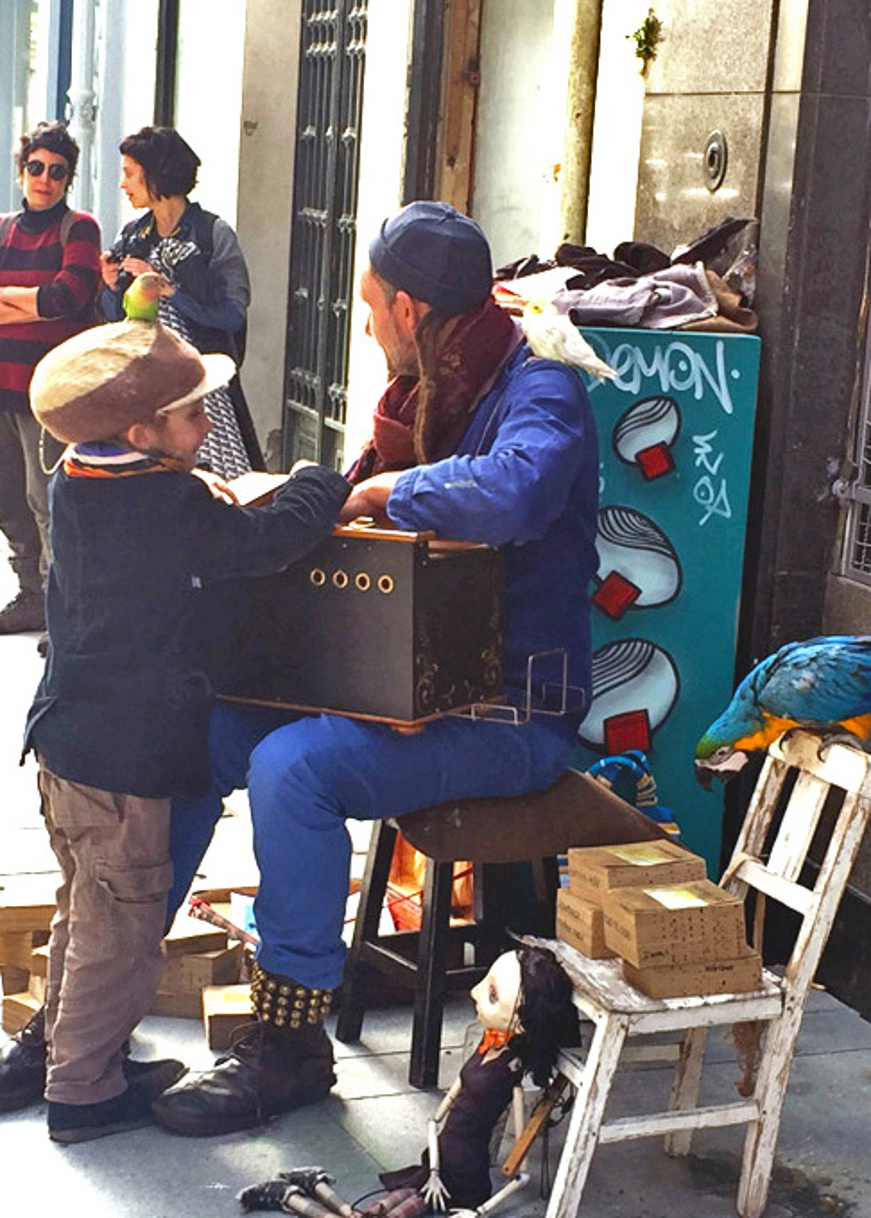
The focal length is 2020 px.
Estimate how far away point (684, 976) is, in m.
3.568
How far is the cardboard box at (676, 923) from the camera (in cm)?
357.6
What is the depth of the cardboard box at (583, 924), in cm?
371.9
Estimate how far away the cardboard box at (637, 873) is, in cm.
378.9
